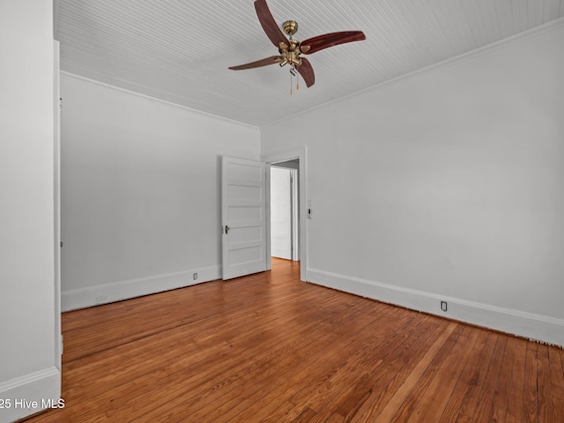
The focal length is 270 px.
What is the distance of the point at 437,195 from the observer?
303cm

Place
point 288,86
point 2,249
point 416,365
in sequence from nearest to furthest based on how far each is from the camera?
point 2,249 → point 416,365 → point 288,86

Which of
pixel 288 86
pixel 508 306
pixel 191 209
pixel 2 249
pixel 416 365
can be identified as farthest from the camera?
pixel 191 209

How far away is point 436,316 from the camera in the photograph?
2.99 metres

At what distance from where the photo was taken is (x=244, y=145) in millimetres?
5121

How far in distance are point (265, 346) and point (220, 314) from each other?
0.95 metres

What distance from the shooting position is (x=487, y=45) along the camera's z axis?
2.62 metres

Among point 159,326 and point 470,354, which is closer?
point 470,354

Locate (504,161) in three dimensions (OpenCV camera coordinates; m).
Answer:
(2.22, -0.50, 2.57)

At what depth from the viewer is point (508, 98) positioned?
2534mm

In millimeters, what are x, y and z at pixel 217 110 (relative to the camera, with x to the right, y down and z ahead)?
(-1053, -1670, 4458)

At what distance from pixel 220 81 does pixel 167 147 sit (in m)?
1.40

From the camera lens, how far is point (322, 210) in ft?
13.9

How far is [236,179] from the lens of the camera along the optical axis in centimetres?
482

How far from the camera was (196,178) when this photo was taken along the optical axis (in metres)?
4.50

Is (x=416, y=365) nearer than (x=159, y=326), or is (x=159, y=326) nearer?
(x=416, y=365)

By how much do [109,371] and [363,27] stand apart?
11.7 ft

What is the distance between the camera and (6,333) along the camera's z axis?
1.63 meters

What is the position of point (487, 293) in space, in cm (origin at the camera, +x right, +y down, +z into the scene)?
(212, 85, 267)

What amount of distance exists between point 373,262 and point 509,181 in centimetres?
176

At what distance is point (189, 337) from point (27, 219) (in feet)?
5.34

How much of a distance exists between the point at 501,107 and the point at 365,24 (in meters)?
1.59
